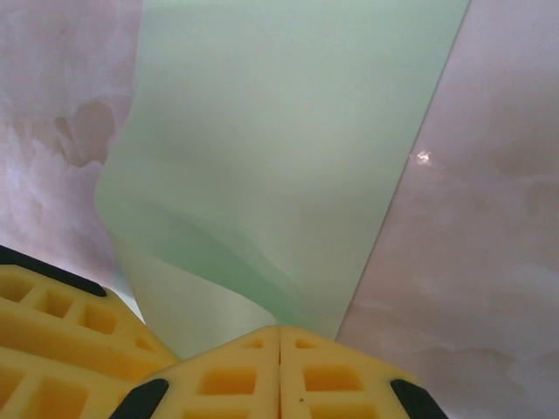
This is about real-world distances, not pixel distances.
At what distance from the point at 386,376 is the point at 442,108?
57 mm

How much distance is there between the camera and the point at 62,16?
13.0 centimetres

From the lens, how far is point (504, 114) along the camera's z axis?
6.9 cm

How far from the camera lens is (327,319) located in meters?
0.097

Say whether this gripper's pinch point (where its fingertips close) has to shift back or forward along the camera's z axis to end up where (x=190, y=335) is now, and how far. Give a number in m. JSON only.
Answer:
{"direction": "forward", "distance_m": 0.031}

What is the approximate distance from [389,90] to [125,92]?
91 mm

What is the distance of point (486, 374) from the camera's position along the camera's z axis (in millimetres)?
79

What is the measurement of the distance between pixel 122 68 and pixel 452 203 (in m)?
0.114

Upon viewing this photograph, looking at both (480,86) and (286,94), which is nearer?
(480,86)

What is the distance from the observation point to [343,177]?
8.8cm

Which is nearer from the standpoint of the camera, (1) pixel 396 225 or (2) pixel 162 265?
(1) pixel 396 225

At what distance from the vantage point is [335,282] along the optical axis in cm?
9.4

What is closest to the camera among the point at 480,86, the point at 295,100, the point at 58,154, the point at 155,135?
the point at 480,86

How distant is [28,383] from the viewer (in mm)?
67

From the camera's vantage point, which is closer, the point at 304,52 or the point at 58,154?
the point at 304,52

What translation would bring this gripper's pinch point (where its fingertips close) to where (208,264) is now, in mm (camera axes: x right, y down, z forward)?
(-25, -18, 22)

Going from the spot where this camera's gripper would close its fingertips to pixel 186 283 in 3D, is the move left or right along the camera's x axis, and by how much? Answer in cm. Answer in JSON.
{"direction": "left", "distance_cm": 3.4}

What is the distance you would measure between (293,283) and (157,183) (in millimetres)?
60

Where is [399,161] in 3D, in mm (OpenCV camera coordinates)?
(28, -12, 81)

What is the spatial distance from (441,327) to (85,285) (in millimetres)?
100

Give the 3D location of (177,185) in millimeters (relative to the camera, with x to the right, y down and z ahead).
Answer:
(-34, -9, 116)

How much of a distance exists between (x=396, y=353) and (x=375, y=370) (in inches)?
1.03

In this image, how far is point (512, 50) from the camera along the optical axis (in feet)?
0.220

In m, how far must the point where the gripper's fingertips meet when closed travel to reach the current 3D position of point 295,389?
0.033

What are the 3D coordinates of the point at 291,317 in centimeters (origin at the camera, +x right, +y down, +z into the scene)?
(0.3, 3.1, 10.3)

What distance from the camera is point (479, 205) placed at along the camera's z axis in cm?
7.4

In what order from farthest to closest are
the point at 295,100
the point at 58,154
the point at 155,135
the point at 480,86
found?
1. the point at 58,154
2. the point at 155,135
3. the point at 295,100
4. the point at 480,86
